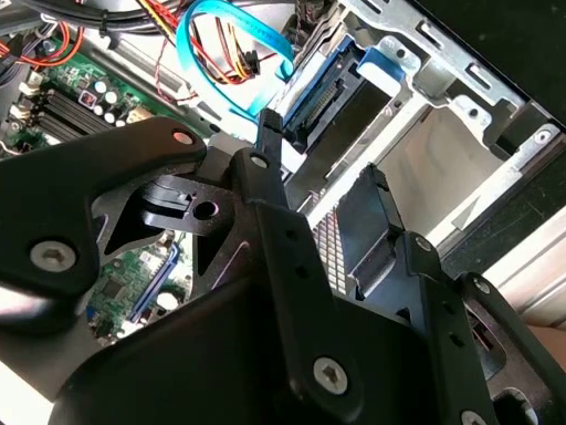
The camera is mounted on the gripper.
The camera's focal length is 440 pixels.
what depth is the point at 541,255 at Its depth is about 37.6 centimeters.
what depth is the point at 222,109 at Its depth is about 15.6 centimeters.
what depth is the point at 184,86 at Its depth is about 30.1 centimeters.
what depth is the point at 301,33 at Its depth is about 26.2 centimeters.
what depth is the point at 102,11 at Its depth is about 24.8 centimeters.
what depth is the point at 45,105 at Its depth is about 31.7 centimeters.
